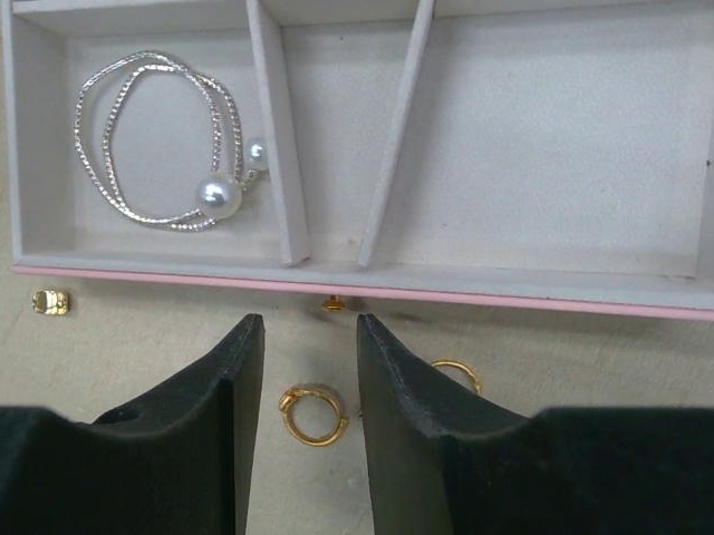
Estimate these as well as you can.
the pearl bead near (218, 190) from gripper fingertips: 5.3 centimetres
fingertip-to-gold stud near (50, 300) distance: 11.3 centimetres
